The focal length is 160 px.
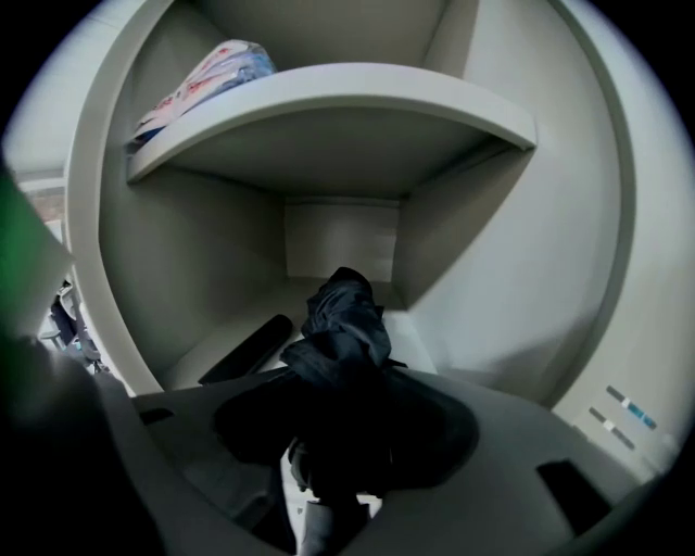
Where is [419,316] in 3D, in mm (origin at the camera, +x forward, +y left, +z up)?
(221, -103, -52)

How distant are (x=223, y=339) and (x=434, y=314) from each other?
26.2 centimetres

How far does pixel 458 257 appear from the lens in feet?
0.436

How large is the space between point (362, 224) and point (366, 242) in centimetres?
4.5

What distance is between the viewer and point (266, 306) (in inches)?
10.37

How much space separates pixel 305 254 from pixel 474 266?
1.193 ft

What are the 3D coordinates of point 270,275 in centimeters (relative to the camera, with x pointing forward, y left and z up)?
(33.9, 16.8, 1.1)

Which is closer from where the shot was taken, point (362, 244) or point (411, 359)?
point (411, 359)

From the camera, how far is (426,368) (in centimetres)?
16.0

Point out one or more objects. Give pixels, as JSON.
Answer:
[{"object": "dark umbrella", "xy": [342, 320]}, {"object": "shelf", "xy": [327, 91]}]

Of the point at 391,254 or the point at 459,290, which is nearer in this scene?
the point at 459,290

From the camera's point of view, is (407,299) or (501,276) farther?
(407,299)

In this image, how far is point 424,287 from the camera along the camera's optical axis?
0.212 metres

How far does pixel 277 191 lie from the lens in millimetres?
292

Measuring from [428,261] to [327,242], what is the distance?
0.837 feet

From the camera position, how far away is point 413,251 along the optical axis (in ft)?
0.852

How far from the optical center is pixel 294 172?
0.178 m

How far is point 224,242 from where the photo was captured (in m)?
0.195
